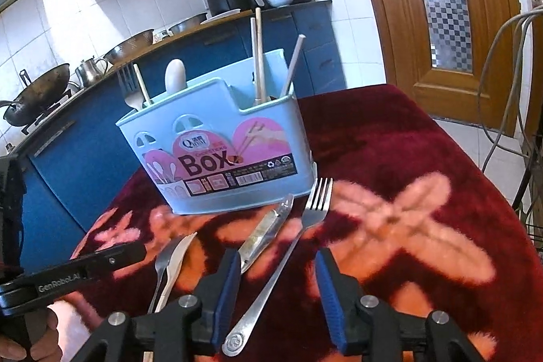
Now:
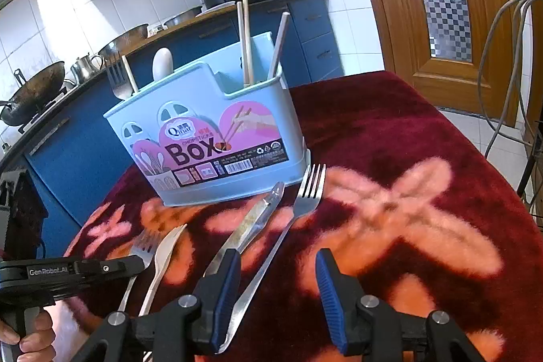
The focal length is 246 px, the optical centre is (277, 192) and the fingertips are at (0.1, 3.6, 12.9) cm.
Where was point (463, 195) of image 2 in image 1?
[461, 209]
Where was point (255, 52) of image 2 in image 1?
[267, 68]
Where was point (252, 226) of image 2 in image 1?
[262, 236]
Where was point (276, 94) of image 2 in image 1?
[288, 111]
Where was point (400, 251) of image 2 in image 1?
[401, 261]
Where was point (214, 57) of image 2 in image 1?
[226, 70]
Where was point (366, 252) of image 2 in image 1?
[371, 261]
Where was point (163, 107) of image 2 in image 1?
[178, 119]
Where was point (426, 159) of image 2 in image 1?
[427, 174]
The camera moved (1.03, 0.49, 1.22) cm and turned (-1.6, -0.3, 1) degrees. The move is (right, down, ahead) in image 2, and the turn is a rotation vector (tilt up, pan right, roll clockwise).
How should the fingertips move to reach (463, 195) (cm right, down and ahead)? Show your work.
Match in image 1: (461, 209)
Lens distortion: too large to triangulate
Depth ≈ 16.2 cm
Right of the camera ≈ 15.6 cm
Down from the camera ≈ 0.2 cm
From the fingertips = (right, down, depth) - fingertips = (15.6, 0.2, 16.2) - (0.1, 3.6, 12.9) = (15.5, -3.4, 3.3) cm
Between the fingers? no
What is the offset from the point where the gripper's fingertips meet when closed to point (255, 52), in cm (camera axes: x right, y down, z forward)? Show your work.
Match in image 1: (267, 68)
Lens distortion: too large to triangulate
Depth ≈ 21.3 cm
Right of the camera ≈ -2.1 cm
Down from the camera ≈ -13.9 cm
From the fingertips = (right, down, depth) - fingertips = (-2.1, -13.9, 21.3) - (0.1, 3.6, 12.9) = (-2.2, -17.5, 8.4) cm
Between the fingers? no
